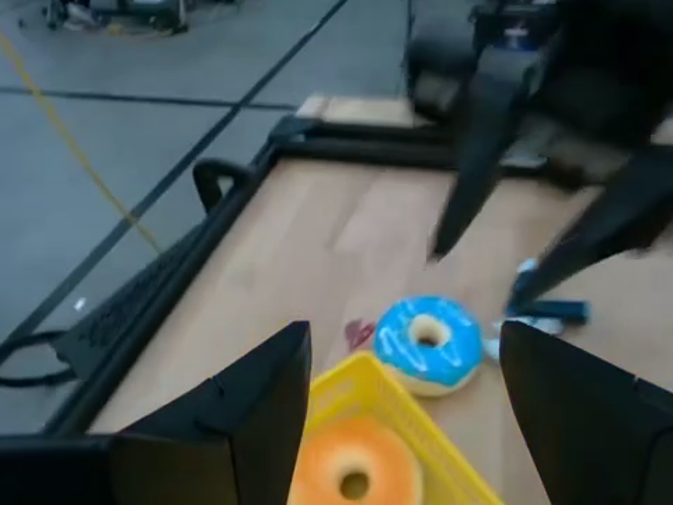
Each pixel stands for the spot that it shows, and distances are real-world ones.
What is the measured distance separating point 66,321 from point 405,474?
5.566 ft

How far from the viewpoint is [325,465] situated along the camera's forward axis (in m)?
0.281

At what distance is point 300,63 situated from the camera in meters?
3.128

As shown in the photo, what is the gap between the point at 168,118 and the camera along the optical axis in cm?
274.4

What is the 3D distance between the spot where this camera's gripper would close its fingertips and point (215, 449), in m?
0.061

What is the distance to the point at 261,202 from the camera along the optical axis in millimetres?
537

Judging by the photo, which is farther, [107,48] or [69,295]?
[107,48]

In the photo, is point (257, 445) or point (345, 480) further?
point (345, 480)

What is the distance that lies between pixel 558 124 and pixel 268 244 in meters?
0.335

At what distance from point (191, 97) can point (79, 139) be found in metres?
0.695

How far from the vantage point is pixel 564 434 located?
0.251 ft

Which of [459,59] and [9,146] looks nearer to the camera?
[459,59]

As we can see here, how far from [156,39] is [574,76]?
430.5 centimetres

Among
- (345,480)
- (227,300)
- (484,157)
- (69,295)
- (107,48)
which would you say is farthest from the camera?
(107,48)

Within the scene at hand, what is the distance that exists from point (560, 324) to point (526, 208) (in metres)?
0.166

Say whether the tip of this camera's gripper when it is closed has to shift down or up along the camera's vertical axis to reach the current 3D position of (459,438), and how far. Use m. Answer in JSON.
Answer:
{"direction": "down", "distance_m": 0.109}

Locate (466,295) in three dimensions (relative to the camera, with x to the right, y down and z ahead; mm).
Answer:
(117, 38, 401)

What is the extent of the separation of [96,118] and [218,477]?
327.1 centimetres

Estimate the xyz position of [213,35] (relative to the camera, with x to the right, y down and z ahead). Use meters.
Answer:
(-0.994, -1.766, 3.769)

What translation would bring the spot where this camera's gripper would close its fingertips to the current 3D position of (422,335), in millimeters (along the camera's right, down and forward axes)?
(51, 45, 241)

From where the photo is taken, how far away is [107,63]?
354.5 cm

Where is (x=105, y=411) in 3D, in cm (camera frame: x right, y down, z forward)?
(-17.9, 12.4, 36.1)

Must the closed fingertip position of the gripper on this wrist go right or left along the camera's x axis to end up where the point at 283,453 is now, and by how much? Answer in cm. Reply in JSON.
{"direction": "left", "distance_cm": 2.6}

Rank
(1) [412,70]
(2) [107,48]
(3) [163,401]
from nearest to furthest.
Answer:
(1) [412,70] → (3) [163,401] → (2) [107,48]

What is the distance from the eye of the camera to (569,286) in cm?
39.2

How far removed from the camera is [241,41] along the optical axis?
3584mm

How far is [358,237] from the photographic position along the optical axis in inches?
18.66
